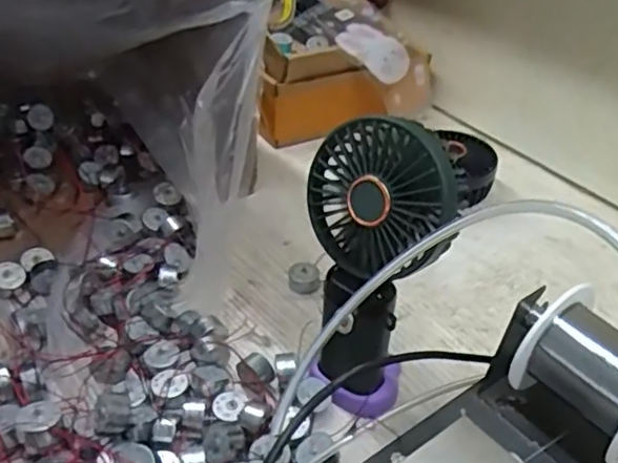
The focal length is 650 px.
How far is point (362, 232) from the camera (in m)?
0.354
